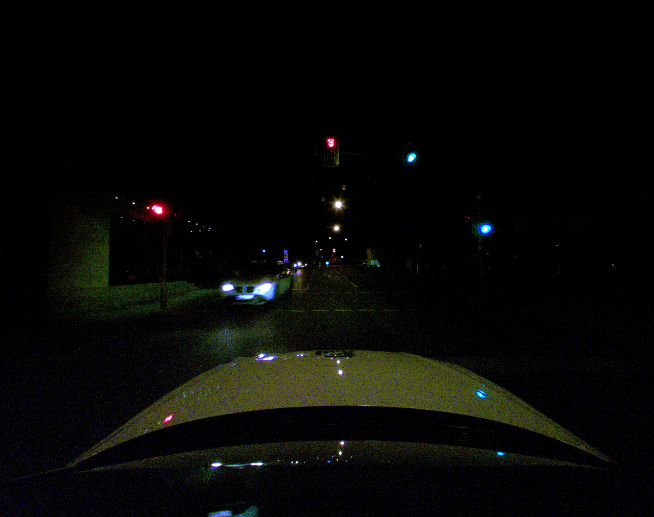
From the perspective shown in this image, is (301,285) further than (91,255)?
Yes

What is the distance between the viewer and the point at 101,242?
713 centimetres

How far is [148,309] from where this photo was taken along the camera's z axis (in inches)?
291

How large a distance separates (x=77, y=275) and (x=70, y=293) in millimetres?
461

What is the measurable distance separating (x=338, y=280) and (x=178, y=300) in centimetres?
1063

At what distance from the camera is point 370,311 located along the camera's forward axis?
23.4 ft

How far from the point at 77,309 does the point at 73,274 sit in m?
0.92

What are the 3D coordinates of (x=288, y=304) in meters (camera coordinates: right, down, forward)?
(-1.47, 1.58, 8.31)

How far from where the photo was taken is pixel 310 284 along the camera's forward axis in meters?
15.3

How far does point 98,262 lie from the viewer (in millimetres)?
7020

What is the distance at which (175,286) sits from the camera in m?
10.4

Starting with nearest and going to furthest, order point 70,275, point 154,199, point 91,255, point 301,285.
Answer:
point 70,275 → point 91,255 → point 154,199 → point 301,285

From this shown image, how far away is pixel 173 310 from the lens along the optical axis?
7.45 m

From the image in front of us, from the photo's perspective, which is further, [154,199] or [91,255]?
[154,199]

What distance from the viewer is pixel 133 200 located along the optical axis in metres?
6.82

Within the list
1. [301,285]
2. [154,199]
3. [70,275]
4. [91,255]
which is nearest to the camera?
[70,275]

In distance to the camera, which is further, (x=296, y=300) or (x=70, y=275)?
(x=296, y=300)

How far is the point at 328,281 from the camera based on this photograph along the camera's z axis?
17035mm

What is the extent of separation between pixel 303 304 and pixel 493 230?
29.5 m

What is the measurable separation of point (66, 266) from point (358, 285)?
456 inches

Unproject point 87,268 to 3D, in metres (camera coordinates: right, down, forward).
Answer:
(-6.70, 0.32, 6.73)

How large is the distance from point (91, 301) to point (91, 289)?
0.30 m

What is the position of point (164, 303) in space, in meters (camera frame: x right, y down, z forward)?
(-5.13, 1.41, 7.54)
